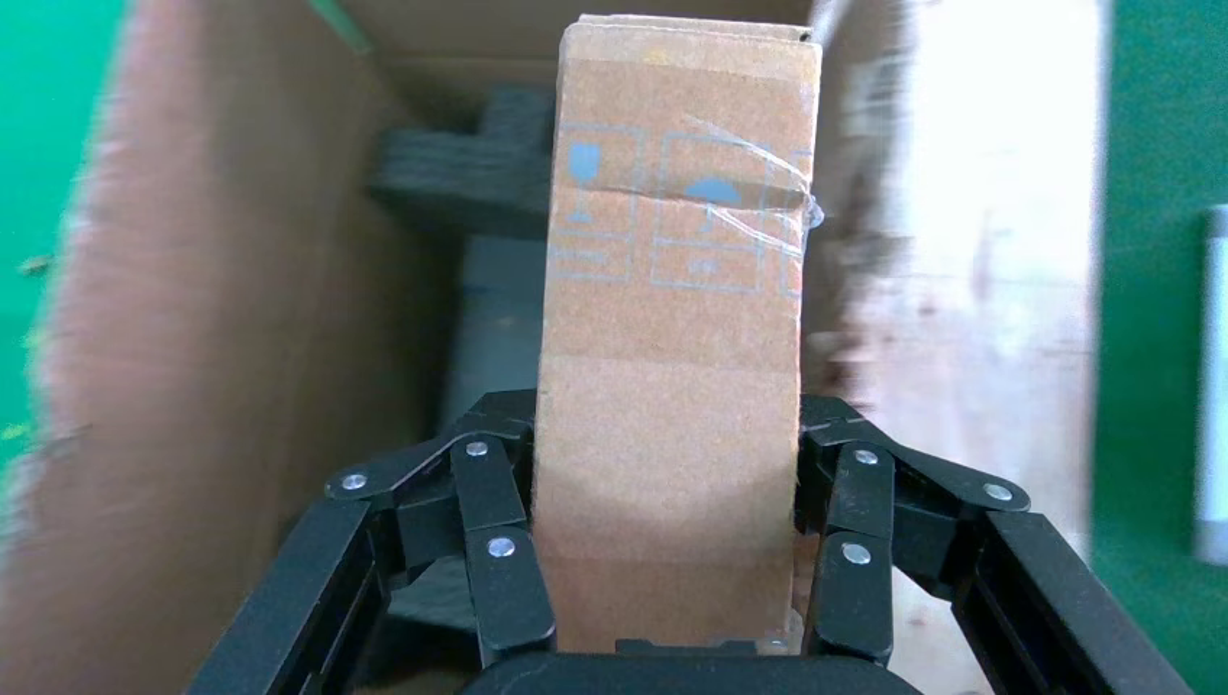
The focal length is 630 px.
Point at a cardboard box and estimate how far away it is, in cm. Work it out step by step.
Position in the image: (688, 94)
Edge pixels: (545, 329), (796, 343)
Span in the image = sqrt((796 - 545)^2 + (343 - 329)^2) = 251 px
Real span ≈ 4.9 cm
Distance from the camera = focal length * real span / span in the image = 630 * 4.9 / 251 = 12.3 cm
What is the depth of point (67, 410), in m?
0.25
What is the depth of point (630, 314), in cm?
12.2
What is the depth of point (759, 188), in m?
0.12
